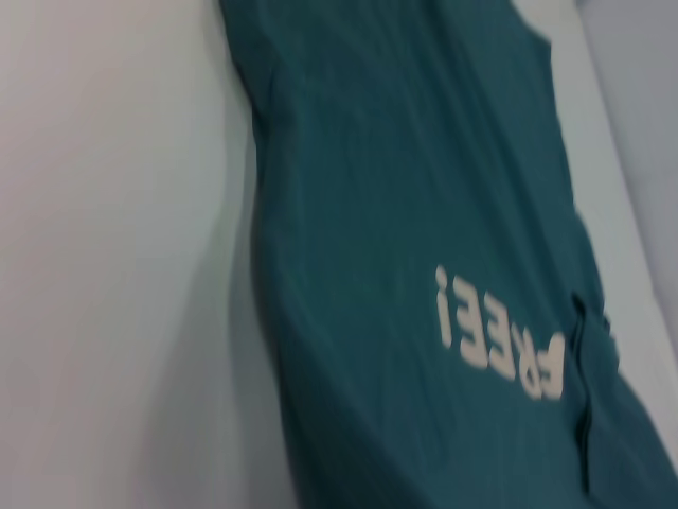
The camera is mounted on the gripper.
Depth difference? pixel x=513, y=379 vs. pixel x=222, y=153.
14.9 cm.
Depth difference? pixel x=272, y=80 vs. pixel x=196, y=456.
7.8 cm.
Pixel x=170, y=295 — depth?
21.8 cm.
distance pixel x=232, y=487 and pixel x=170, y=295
6.7 cm.
